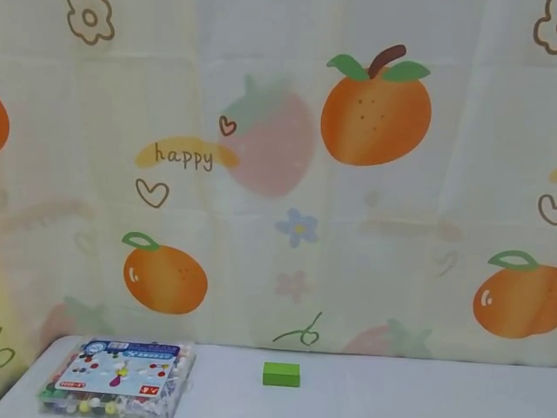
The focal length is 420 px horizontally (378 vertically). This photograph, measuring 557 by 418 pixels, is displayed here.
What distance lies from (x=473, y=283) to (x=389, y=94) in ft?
1.202

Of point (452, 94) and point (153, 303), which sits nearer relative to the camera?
point (452, 94)

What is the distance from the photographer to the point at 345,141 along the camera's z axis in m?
0.618

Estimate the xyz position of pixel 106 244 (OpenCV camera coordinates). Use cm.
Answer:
(-30.3, 7.0, 72.0)

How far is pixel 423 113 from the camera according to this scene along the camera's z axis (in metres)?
0.611

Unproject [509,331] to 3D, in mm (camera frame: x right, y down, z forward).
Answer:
(399, 236, 730)

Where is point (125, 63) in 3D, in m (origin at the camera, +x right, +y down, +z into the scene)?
(-0.211, -0.222, 0.593)

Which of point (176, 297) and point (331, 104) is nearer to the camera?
point (331, 104)

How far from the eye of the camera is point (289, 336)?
74.3cm

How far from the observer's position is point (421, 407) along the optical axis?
64.2cm

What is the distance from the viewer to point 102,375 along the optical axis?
0.627 meters

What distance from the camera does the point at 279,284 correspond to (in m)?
0.702

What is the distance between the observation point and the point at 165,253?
2.293 feet

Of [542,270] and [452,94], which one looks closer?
[452,94]

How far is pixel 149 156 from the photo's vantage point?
63.5 centimetres

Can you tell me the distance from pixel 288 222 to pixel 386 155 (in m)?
0.180

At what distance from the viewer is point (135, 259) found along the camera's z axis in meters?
0.719

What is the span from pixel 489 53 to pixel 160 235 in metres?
0.549

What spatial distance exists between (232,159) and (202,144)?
1.96 inches

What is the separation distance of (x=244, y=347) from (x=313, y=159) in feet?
1.346

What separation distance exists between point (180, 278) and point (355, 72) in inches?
17.70
